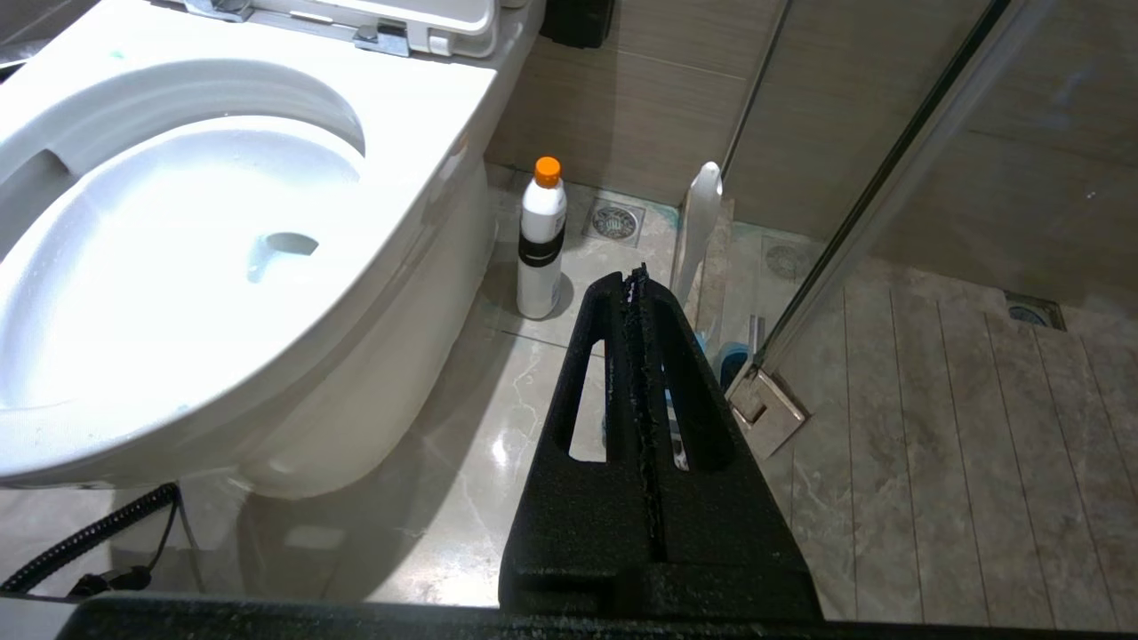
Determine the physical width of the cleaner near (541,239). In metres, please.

Around 0.063 metres.

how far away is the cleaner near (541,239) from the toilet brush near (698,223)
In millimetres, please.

Around 313 millimetres.

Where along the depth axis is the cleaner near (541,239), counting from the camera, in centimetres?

Around 76.8 centimetres.

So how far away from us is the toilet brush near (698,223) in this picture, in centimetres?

Around 49.4 centimetres.

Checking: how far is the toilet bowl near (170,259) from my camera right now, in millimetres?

Around 578 millimetres.

